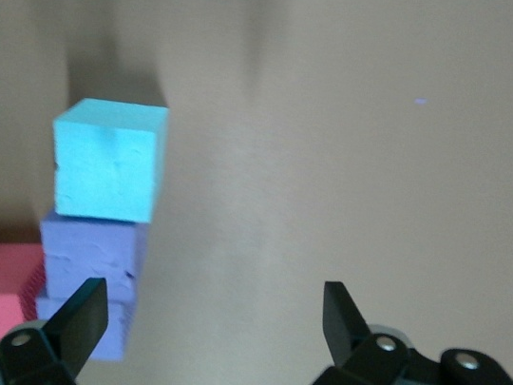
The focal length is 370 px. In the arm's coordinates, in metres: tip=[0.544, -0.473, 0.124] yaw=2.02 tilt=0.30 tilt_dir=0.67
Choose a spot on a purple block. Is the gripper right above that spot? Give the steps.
Purple block: at (83, 247)
Where the gripper would land: (214, 176)
Offset right in the picture ~ -0.083 m
Offset up in the picture ~ -0.015 m
Picture right, in the arm's axes = (cos(yaw), sin(yaw)) = (cos(2.02), sin(2.02)) = (-0.434, 0.901)
Picture up, in the arm's axes = (-sin(yaw), cos(yaw)) = (-0.901, -0.434)
Move = offset right * picture right + offset up * picture up = -0.083 * (-0.434, 0.901) + (-0.015) * (-0.901, -0.434) = (0.050, -0.068) m
New position = tip + move = (0.544, -0.473) + (0.050, -0.068) = (0.594, -0.541) m
Length of the move = sqrt(0.050**2 + (-0.068)**2) = 0.084 m
Lined up (within 0.02 m)? 0.084 >= 0.02, so no
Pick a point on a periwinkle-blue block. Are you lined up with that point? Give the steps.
Periwinkle-blue block: at (110, 347)
Where the gripper would land: (214, 176)
Offset right in the picture ~ -0.079 m
Offset up in the picture ~ -0.102 m
Picture right, in the arm's axes = (cos(yaw), sin(yaw)) = (cos(2.02), sin(2.02)) = (-0.434, 0.901)
Picture up, in the arm's axes = (-sin(yaw), cos(yaw)) = (-0.901, -0.434)
Move = offset right * picture right + offset up * picture up = -0.079 * (-0.434, 0.901) + (-0.102) * (-0.901, -0.434) = (0.126, -0.027) m
New position = tip + move = (0.544, -0.473) + (0.126, -0.027) = (0.670, -0.500) m
Length of the move = sqrt(0.126**2 + (-0.027)**2) = 0.129 m
Lined up (within 0.02 m)? 0.129 >= 0.02, so no
